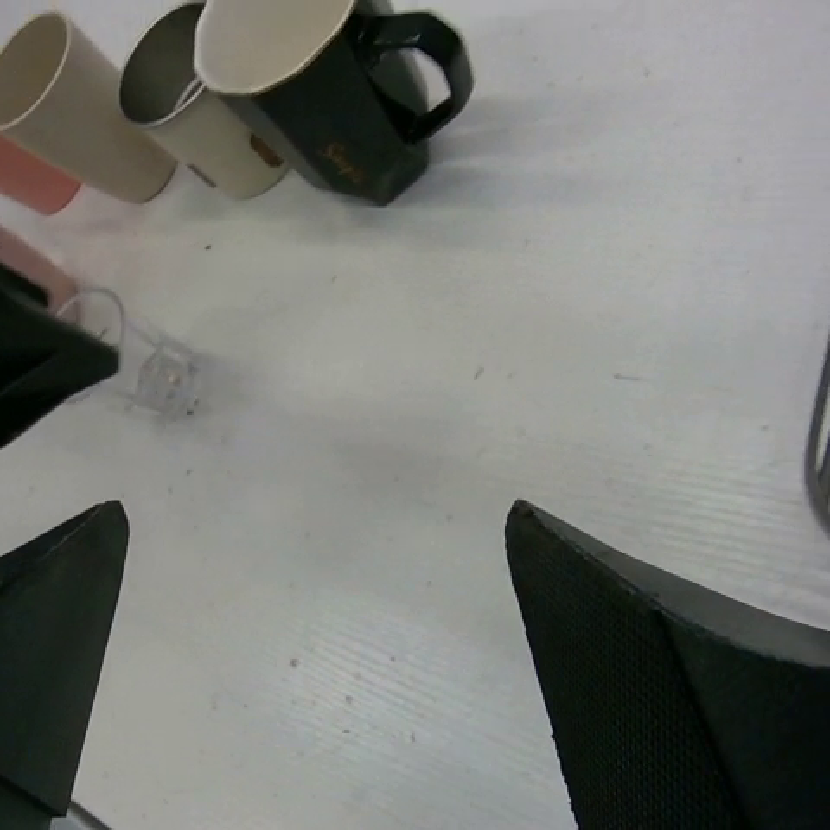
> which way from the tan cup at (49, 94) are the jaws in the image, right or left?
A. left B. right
B.
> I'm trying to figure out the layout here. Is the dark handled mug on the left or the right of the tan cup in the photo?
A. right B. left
A.
